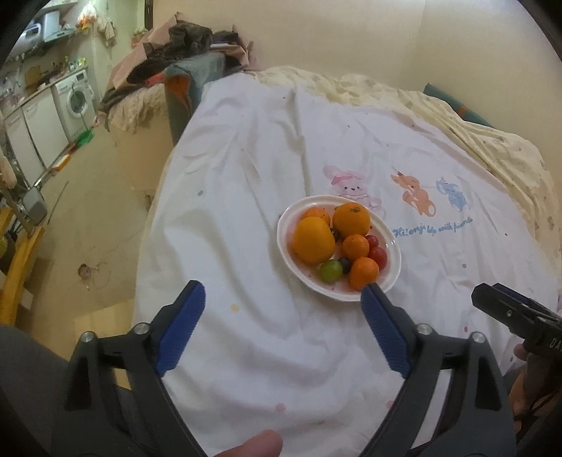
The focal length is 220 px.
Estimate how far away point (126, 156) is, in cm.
69.3
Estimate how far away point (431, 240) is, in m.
0.346
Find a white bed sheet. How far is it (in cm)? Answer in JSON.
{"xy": [281, 357], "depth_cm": 20.3}
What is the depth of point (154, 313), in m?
0.218
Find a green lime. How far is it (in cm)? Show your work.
Pixel: (330, 270)
Edge pixels: (331, 259), (331, 283)
Span in pixels = 283 - 259 = 24 px
Real span ≈ 3.2 cm
Depth = focal length * real span / span in pixels = 220 * 3.2 / 24 = 29.3 cm
